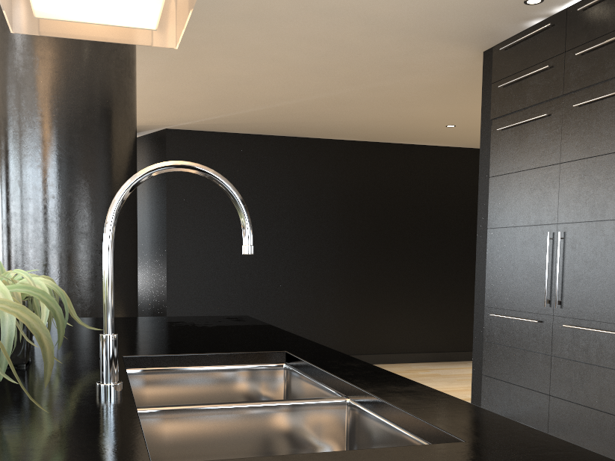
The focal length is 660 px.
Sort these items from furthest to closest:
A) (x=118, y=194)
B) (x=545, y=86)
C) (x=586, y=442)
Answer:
1. (x=545, y=86)
2. (x=586, y=442)
3. (x=118, y=194)

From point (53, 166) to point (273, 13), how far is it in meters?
1.56

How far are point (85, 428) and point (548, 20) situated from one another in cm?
389

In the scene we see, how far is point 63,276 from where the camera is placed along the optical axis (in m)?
3.45

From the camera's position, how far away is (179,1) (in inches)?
90.3

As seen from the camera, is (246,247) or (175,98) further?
(175,98)

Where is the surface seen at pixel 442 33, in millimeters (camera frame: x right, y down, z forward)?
(843, -1229, 4374)

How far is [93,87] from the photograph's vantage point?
3627 millimetres

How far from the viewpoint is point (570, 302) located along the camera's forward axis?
3717 millimetres

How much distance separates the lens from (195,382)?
64.7 inches

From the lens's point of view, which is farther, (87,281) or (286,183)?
(286,183)

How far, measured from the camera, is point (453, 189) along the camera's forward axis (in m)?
8.55

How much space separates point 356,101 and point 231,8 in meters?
2.40

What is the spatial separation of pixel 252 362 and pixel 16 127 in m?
2.36

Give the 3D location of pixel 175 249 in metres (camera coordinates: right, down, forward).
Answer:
(-1.49, 0.22, 7.45)

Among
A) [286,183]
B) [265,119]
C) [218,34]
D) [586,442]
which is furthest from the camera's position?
[286,183]

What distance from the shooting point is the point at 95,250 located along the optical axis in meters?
3.59

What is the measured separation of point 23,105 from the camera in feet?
11.2

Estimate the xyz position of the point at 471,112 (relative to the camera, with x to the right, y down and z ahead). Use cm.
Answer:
(158, -113, 663)

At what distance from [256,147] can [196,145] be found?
69 centimetres

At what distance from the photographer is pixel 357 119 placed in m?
7.00

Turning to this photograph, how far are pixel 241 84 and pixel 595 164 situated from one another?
2.99 m

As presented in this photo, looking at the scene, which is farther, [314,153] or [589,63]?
[314,153]
